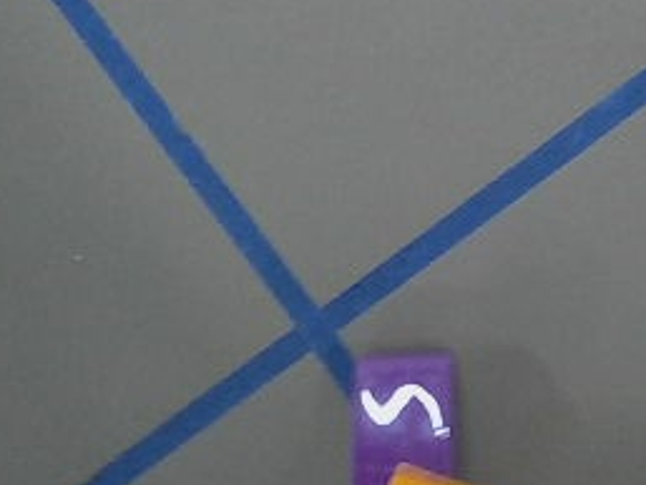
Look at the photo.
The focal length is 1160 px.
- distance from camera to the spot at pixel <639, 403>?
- approx. 377 mm
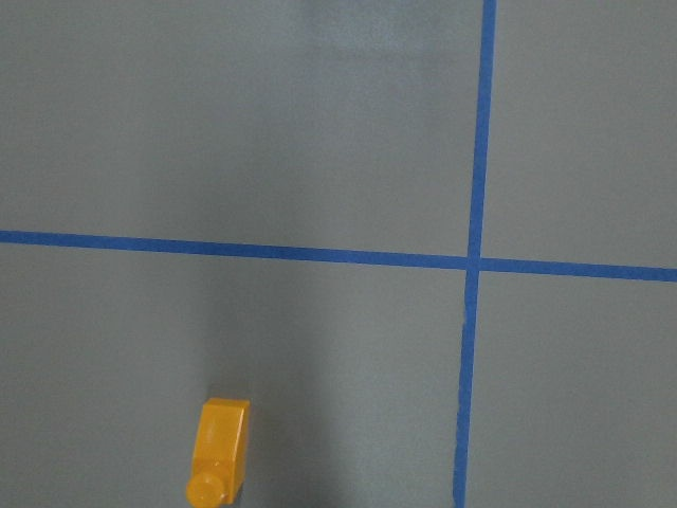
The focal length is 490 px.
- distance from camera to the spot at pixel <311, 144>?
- approx. 380 mm
